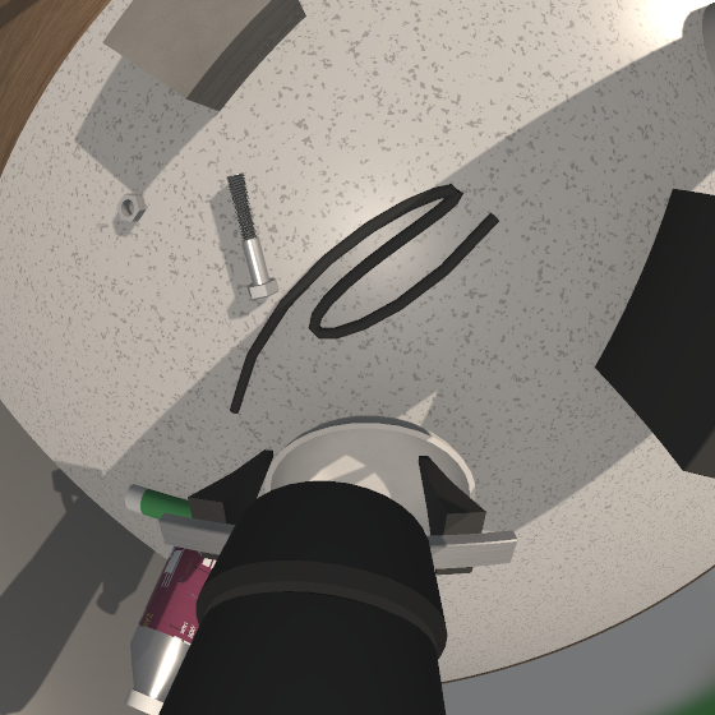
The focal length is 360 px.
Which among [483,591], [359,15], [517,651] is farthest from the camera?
[517,651]

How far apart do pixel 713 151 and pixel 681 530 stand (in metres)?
0.351

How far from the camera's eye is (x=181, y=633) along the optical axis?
0.598 ft

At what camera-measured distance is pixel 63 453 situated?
9.27 inches

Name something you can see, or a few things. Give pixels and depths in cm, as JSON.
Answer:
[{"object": "bowl", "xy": [370, 460], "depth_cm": 19.9}, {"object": "block", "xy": [202, 42], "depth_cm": 8.8}, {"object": "battery", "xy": [155, 502], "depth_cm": 22.2}, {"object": "bottle", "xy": [166, 628], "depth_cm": 17.9}, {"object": "nut", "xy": [125, 207], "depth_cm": 14.3}, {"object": "bolt", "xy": [250, 241], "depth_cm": 14.3}]

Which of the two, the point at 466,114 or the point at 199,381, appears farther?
the point at 199,381

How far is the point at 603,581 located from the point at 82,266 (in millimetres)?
525

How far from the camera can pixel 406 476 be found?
0.203 meters

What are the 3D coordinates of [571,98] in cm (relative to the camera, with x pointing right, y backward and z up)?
(9.4, -11.2, 11.3)

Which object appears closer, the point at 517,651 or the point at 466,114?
the point at 466,114

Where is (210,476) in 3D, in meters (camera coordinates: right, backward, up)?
(-0.099, -0.223, -0.080)

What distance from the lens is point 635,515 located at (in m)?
0.225

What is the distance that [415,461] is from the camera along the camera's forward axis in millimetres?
197

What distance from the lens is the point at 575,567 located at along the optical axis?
25.9 centimetres

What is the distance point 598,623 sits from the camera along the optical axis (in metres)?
0.341

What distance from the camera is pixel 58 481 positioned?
0.411 metres

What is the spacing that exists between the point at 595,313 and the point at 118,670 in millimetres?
676

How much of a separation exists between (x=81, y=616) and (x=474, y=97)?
67.6cm
